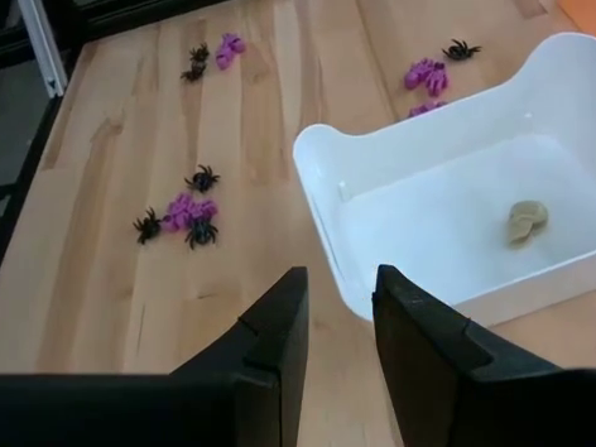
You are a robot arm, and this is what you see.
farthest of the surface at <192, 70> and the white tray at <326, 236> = surface at <192, 70>
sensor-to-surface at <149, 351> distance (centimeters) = 29.0
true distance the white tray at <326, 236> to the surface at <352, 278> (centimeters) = 6.4
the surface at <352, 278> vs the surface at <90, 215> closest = surface at <352, 278>
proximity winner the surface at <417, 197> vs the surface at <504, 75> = surface at <417, 197>
